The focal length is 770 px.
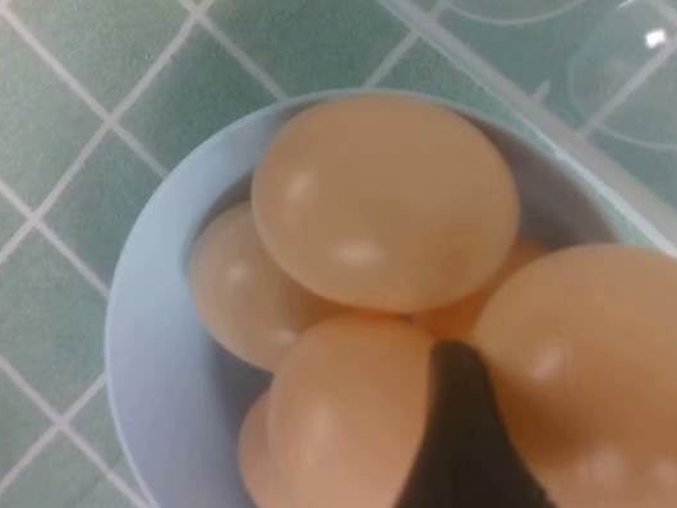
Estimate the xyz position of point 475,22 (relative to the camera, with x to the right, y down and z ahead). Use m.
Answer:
(0.034, -0.058, 0.195)

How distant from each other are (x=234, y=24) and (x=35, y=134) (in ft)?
0.231

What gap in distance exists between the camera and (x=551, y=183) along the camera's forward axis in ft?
0.523

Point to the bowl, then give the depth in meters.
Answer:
(141, 360), 0.178 meters

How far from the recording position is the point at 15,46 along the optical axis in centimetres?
22.9

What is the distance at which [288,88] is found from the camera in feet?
0.692

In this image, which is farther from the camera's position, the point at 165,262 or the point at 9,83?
the point at 9,83

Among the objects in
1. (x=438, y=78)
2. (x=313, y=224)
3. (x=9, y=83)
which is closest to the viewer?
(x=313, y=224)

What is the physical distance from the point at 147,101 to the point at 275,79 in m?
0.039

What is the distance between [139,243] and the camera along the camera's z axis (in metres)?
0.171

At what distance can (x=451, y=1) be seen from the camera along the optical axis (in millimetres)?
196

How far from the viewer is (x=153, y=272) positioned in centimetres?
17.8

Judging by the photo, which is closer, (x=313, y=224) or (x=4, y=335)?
(x=313, y=224)

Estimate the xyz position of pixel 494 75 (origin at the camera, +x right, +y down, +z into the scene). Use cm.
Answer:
(3.9, -4.5, 19.5)

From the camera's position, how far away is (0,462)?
0.247 meters

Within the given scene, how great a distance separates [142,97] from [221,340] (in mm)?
83

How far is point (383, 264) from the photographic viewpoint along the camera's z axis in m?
0.142

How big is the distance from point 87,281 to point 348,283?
0.117m
